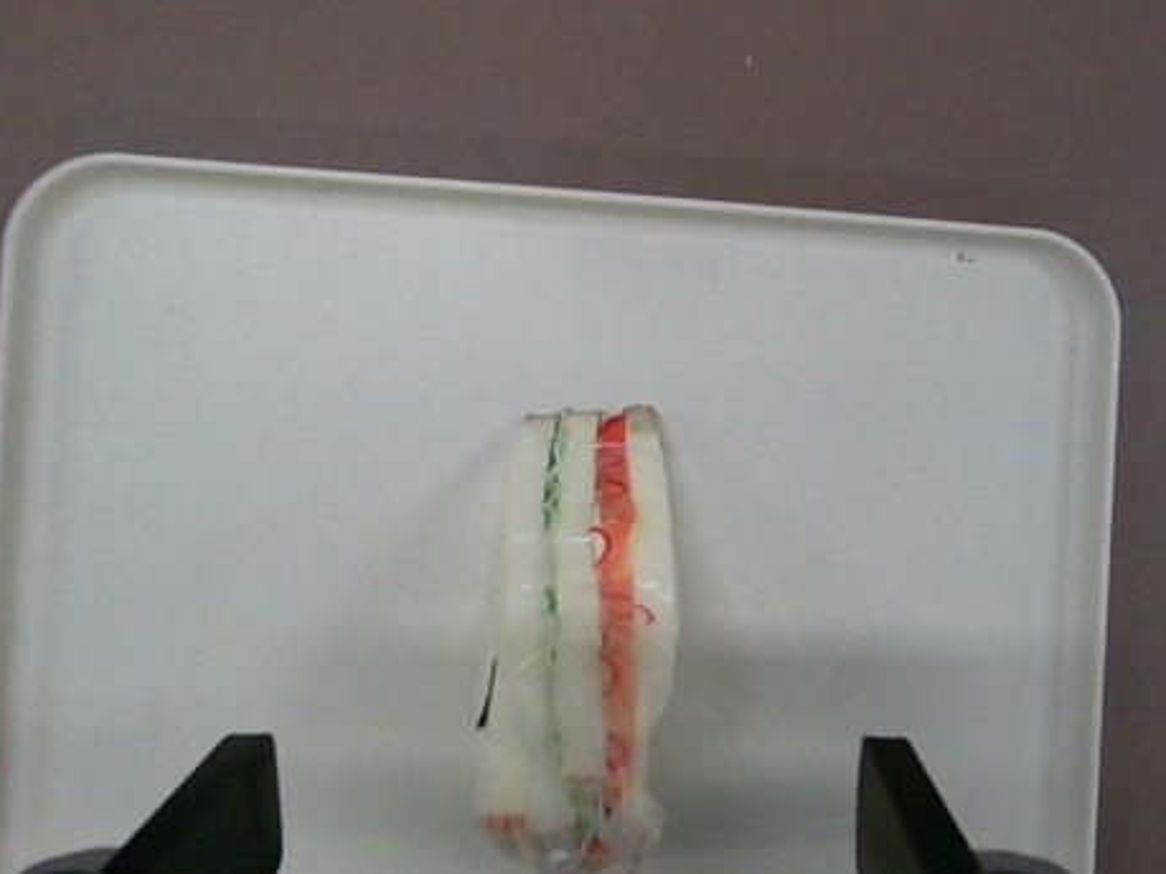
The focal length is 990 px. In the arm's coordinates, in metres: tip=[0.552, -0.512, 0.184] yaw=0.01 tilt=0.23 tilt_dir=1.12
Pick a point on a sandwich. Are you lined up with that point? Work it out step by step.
Sandwich: pixel (577, 636)
Going straight down, the gripper lands at: (562, 633)
Offset right in the picture ≈ 0.005 m
Offset up in the picture ≈ -0.001 m
Picture right, in the arm's axes = (cos(yaw), sin(yaw)) = (cos(0.01), sin(0.01)) = (1.000, 0.010)
Picture up, in the arm's axes = (-sin(yaw), cos(yaw)) = (-0.010, 1.000)
Move = offset right · picture right + offset up · picture up = 0.005 · (1.000, 0.010) + (-0.001) · (-0.010, 1.000) = (0.005, -0.001) m
Goal = tip + move = (0.552, -0.512) + (0.005, -0.001) = (0.557, -0.513) m
Distance to move = √(0.005² + (-0.001)²) = 0.005 m
Lined up (within 0.02 m)? 0.005 < 0.02, so yes
